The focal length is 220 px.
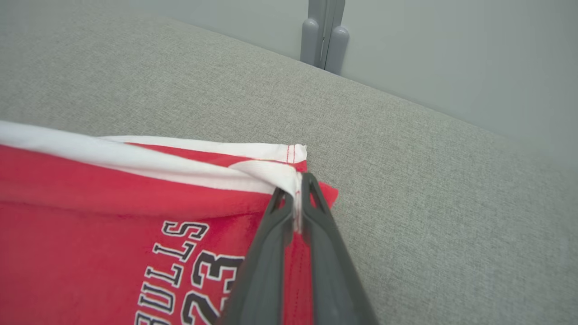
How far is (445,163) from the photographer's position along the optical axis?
7.93 inches

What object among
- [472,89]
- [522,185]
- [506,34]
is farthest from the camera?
[472,89]

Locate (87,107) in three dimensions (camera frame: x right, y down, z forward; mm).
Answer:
(-197, -53, 212)

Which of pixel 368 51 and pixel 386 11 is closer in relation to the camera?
pixel 386 11

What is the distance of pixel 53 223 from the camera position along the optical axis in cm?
13.6

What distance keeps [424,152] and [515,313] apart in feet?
0.44

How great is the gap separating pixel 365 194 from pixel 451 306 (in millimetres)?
94

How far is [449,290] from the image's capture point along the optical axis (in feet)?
0.50

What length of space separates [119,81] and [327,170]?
0.23 m

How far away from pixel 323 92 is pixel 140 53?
0.22 meters

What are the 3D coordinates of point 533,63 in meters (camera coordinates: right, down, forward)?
(0.436, -0.174, 0.368)

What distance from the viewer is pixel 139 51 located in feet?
0.83

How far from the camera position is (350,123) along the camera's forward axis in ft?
0.72

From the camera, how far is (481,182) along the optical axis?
0.19 meters

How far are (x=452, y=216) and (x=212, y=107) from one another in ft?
0.76

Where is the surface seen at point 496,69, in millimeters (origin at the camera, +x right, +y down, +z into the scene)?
(399, -176, 406)

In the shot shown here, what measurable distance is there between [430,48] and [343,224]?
44.8 centimetres

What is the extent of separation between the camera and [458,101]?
1.621 ft

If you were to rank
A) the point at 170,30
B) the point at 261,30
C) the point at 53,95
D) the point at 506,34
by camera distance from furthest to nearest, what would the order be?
the point at 261,30, the point at 506,34, the point at 170,30, the point at 53,95

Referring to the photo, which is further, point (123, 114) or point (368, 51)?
point (368, 51)

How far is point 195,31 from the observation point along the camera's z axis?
0.923 ft

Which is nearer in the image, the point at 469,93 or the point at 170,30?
the point at 170,30

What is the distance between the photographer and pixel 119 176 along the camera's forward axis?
0.14m
